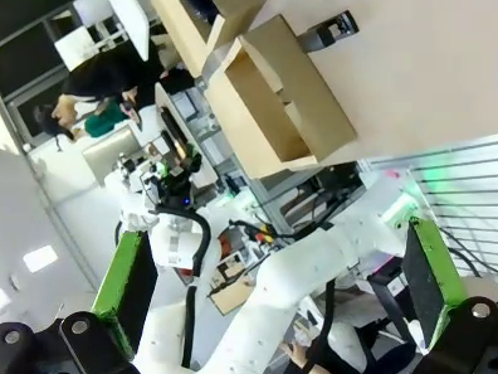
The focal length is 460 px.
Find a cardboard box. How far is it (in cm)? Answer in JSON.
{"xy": [278, 137], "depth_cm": 90.1}
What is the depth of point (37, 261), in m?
3.996
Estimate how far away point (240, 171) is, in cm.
247.0
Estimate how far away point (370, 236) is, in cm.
93.5
